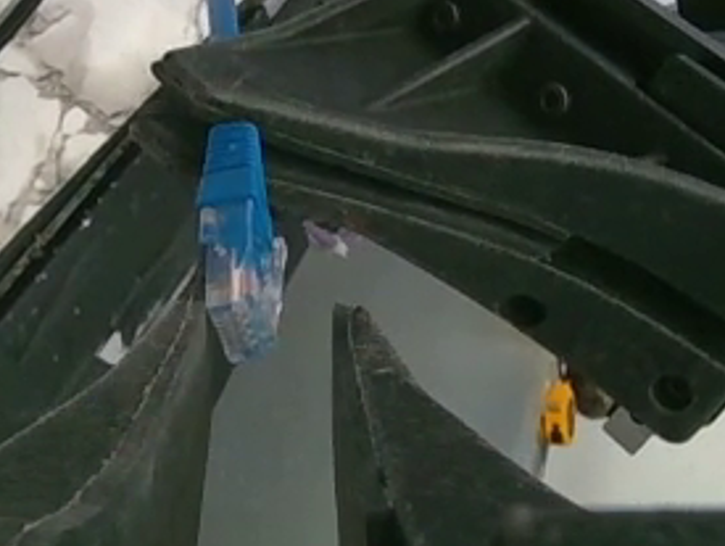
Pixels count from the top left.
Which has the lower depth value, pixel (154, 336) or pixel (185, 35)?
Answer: pixel (154, 336)
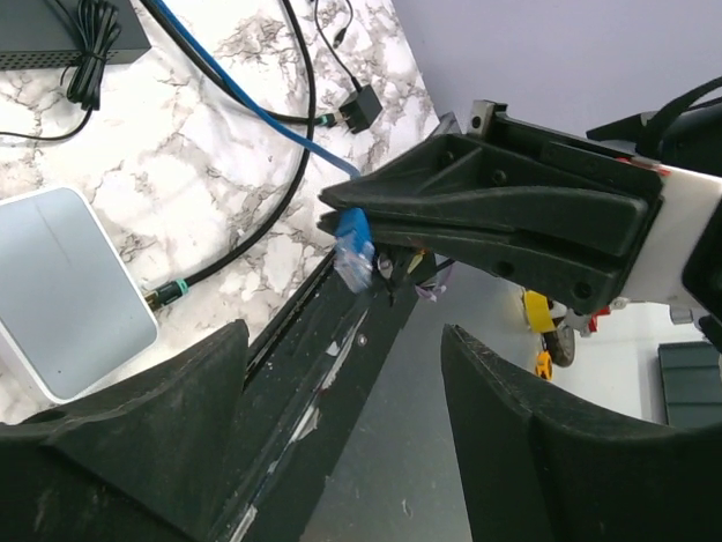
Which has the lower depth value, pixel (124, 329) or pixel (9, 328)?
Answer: pixel (9, 328)
